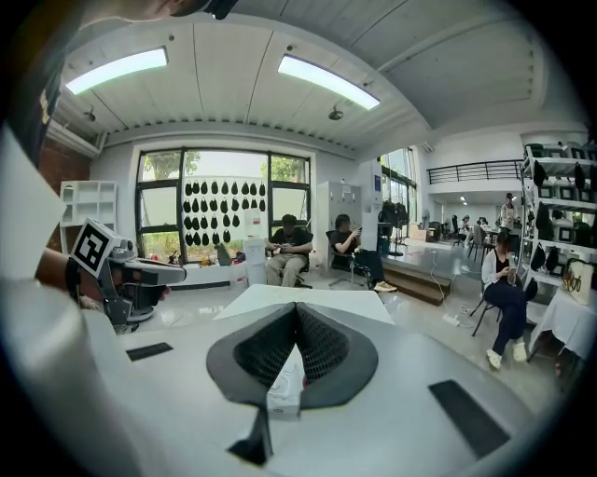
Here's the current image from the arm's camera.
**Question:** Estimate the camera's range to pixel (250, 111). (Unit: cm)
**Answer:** 171.6 centimetres.

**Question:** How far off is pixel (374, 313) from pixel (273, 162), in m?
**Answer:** 3.036 metres.

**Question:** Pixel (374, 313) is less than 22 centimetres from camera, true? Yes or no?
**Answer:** No.

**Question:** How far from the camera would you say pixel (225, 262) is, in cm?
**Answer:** 225.0 centimetres.

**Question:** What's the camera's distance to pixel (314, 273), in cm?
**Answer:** 279.4 centimetres.

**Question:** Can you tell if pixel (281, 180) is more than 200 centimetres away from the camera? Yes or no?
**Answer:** Yes.

